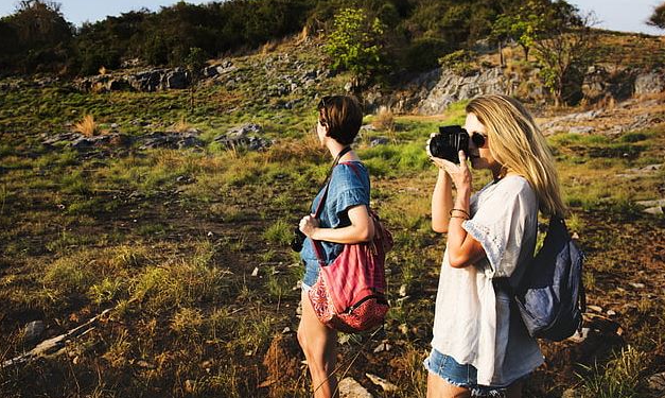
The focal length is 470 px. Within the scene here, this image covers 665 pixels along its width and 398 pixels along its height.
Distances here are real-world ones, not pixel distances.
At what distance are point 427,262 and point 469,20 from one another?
24.9 metres

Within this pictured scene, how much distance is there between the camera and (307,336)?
6.95 feet

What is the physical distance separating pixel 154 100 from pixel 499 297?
2510 cm

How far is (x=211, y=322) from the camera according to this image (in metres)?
3.54

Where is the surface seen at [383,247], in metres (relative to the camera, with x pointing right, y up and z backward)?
(0.22, -0.21, -2.02)

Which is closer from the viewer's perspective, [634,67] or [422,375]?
[422,375]

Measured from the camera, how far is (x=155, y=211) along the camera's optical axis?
7045 millimetres

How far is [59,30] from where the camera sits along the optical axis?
3635 centimetres

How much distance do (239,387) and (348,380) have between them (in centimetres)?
68

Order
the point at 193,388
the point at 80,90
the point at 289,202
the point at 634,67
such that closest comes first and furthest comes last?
the point at 193,388 → the point at 289,202 → the point at 634,67 → the point at 80,90

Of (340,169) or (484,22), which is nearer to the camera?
(340,169)

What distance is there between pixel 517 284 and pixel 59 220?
667cm

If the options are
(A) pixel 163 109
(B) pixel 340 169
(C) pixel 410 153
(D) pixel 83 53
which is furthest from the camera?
(D) pixel 83 53

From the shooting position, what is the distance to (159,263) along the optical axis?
15.6 ft

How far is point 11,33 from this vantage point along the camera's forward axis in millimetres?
34320

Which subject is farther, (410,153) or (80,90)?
(80,90)

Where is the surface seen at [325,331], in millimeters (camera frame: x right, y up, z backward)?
(-33, -588, -2058)

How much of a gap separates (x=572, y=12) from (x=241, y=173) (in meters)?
17.8

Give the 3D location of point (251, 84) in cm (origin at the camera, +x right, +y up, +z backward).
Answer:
(-453, 642, -2632)

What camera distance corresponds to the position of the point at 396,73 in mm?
25091

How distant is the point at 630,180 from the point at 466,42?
64.3ft

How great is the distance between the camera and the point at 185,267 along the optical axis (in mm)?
4314

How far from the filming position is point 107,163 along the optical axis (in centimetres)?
1068
